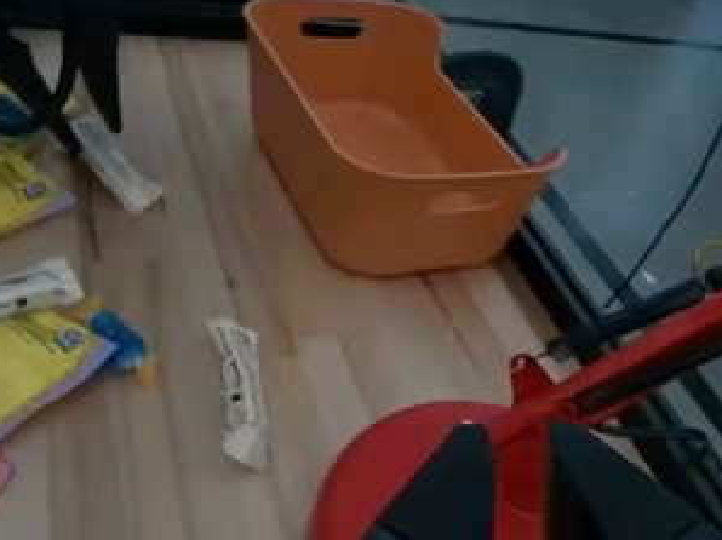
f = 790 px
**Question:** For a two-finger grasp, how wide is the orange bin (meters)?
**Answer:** 0.220 metres

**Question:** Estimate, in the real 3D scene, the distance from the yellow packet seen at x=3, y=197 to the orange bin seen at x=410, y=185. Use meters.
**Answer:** 0.212 metres

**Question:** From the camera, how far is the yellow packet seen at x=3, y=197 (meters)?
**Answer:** 0.406 metres

